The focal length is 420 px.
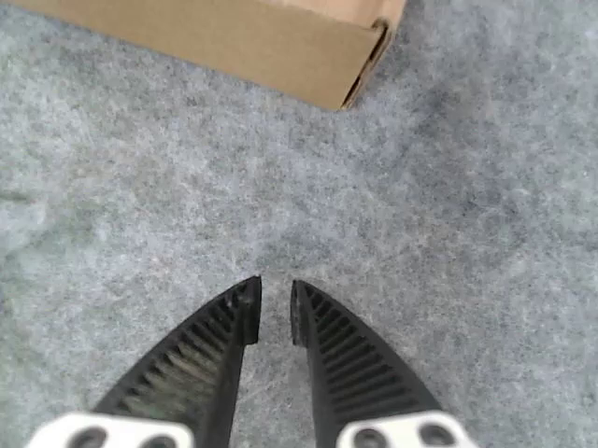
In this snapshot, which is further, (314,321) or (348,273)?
(348,273)

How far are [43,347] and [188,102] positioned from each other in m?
0.101

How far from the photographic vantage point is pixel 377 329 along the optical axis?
0.520 ft

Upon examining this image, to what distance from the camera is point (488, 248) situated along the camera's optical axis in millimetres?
165

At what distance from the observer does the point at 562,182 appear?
168mm

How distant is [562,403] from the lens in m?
0.158

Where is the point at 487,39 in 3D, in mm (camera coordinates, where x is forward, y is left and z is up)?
(175, -74, 77)

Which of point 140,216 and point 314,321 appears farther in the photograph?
point 140,216

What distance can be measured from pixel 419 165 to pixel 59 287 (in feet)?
0.464

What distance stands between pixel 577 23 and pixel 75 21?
20.0 centimetres

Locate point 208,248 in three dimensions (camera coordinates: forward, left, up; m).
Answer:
(0.156, 0.037, -0.009)

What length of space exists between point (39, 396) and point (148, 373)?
0.272 feet

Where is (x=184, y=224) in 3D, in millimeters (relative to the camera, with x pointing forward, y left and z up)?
(156, 46, 0)

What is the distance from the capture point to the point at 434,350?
15.7cm

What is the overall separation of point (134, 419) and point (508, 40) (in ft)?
0.618

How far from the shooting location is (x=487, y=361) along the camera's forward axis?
0.159 m

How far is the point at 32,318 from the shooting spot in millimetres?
147

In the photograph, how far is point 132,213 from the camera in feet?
0.509

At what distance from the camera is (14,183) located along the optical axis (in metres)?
0.147

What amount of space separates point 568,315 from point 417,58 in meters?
0.118
